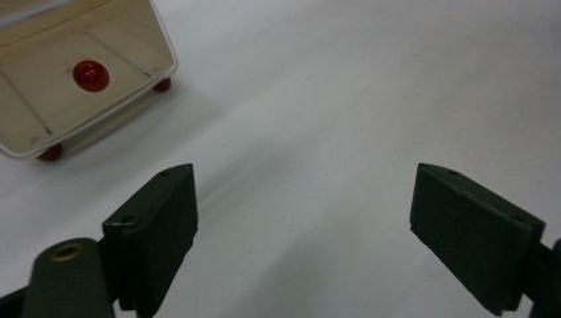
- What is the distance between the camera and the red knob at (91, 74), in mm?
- 160 millimeters.
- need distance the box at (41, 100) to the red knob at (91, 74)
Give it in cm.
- 4.0 centimeters.
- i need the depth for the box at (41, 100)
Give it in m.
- 0.170 meters.
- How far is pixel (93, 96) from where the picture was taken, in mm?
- 187 millimeters.
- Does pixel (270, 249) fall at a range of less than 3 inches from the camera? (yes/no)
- No.
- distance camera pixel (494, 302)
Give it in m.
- 0.063 meters.
